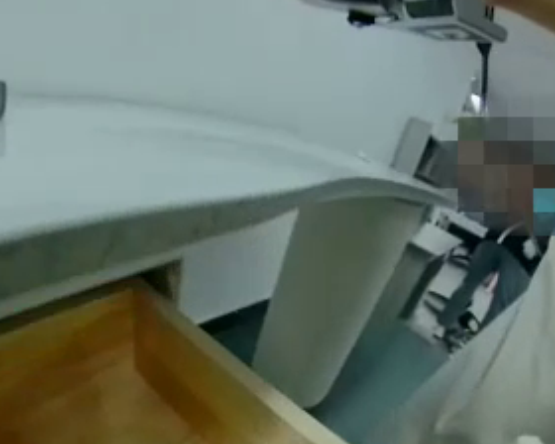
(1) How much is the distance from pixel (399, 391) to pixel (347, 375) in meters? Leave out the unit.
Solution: 0.273
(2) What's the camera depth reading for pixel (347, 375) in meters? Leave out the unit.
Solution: 1.129
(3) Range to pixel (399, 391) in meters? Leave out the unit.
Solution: 1.135
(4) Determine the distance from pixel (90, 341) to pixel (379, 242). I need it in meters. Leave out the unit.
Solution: 0.575
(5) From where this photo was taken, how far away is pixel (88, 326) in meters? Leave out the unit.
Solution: 0.203
